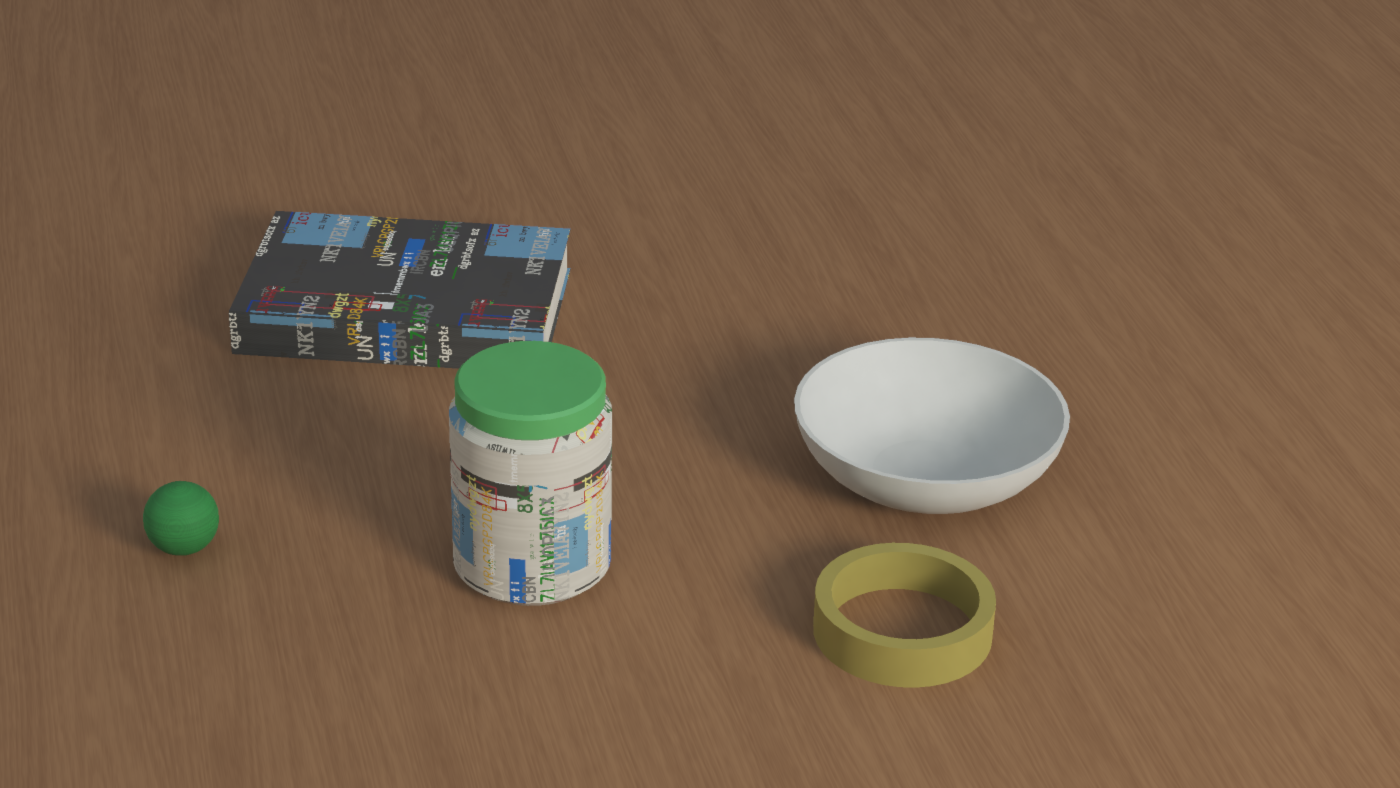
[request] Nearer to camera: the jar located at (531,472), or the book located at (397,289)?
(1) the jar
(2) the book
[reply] 1
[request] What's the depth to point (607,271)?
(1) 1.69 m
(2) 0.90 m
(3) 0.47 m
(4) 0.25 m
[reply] 1
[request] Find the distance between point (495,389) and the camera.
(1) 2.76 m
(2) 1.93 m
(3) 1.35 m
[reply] 3
